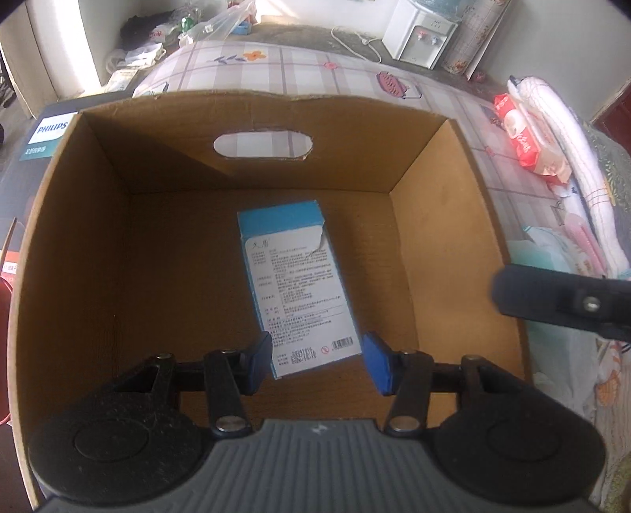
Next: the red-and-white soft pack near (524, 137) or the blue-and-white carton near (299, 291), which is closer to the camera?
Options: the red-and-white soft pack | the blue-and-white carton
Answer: the blue-and-white carton
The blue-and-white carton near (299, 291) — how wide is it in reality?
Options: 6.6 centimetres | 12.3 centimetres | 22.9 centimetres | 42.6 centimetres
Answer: 6.6 centimetres
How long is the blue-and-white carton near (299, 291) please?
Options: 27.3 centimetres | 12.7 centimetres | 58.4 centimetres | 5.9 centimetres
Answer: 12.7 centimetres
